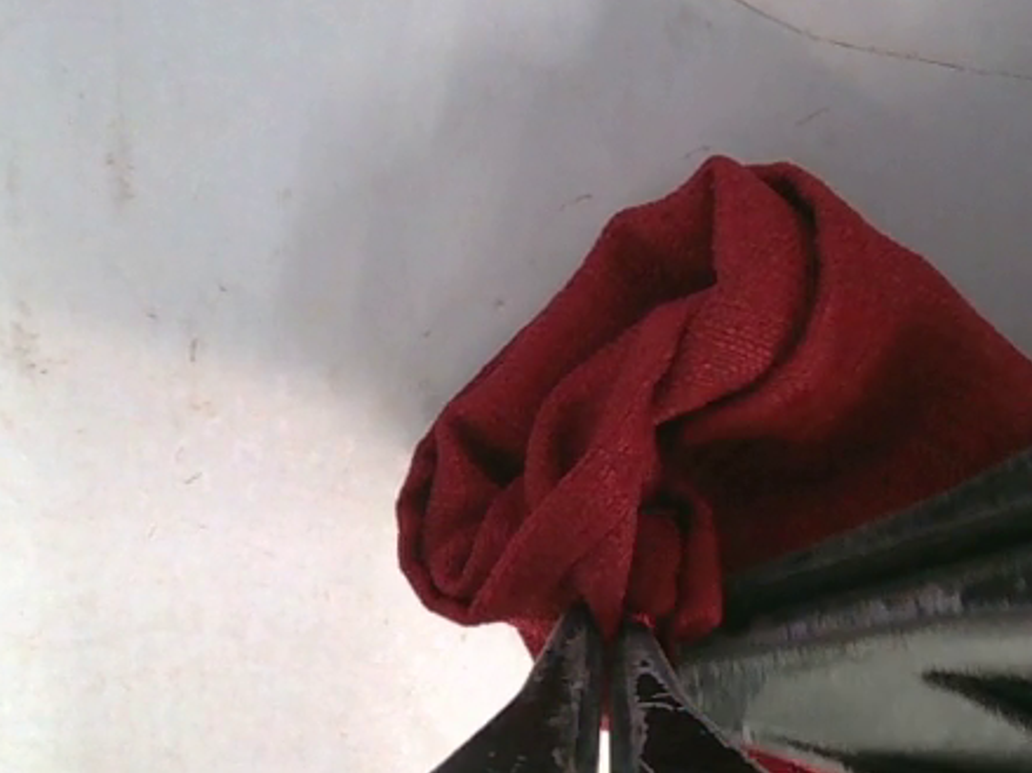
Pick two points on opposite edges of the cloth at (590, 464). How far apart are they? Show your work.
Physical span ≈ 8.6 cm
Endpoints: (406, 570), (932, 268)
Apparent span = √((932 - 406)² + (570 - 268)²) = 607 px
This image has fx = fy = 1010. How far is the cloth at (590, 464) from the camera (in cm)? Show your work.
Distance from the camera = focal length · physical span / apparent span = 1010 · 8.6 / 607 = 14.3 cm
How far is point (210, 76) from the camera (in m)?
0.126
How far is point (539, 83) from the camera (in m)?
0.132
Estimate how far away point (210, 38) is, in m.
0.123
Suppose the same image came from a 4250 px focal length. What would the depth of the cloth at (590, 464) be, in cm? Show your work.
Distance from the camera = focal length · physical span / apparent span = 4250 · 8.6 / 607 = 60.2 cm
